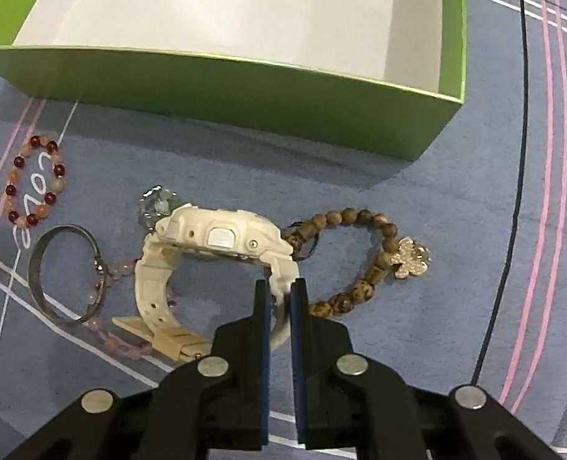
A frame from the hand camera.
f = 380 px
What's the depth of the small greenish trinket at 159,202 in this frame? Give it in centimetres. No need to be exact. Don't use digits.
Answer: Twenty-one centimetres.
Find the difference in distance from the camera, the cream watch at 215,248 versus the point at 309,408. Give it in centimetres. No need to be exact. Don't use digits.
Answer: Five centimetres.
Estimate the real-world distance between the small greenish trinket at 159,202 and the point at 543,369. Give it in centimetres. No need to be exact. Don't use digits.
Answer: Twenty-five centimetres.
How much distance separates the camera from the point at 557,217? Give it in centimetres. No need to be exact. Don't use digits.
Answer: Nineteen centimetres.
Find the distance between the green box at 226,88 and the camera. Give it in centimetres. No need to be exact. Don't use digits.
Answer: Seventeen centimetres.
